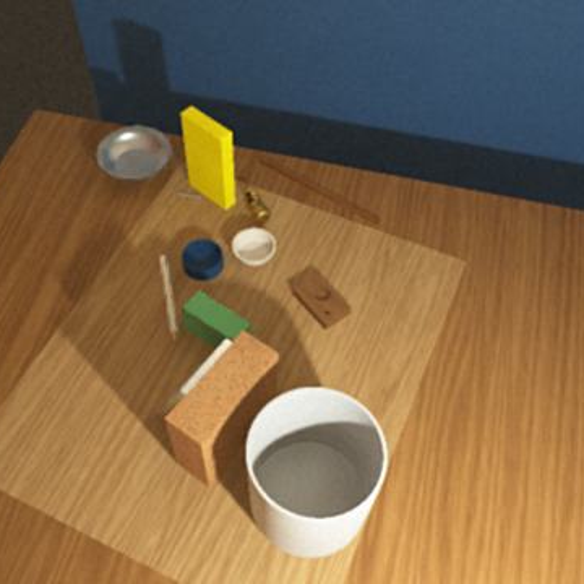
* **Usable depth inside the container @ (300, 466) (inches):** 5
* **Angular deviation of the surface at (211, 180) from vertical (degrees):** 0
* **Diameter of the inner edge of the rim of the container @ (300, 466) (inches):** 5
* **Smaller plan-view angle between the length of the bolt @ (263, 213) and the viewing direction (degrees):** 29
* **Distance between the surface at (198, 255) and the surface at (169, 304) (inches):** 4
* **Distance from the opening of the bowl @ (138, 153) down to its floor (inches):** 1
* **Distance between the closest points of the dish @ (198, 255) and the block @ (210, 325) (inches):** 2
